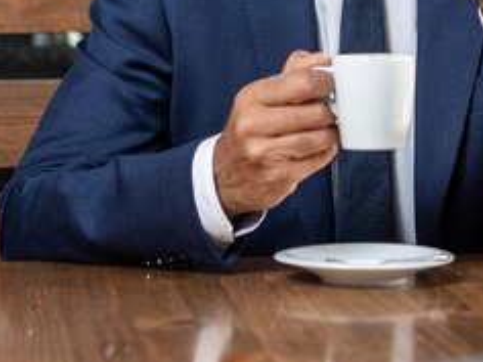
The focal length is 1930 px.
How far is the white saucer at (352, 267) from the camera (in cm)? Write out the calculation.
Opposite edges: (275, 260), (454, 260)
Physical span: about 16.7 cm
Span in the image = 454 - 275 = 179 px
Distance = focal length * physical span / span in the image = 1930 * 16.7 / 179 = 180.1 cm
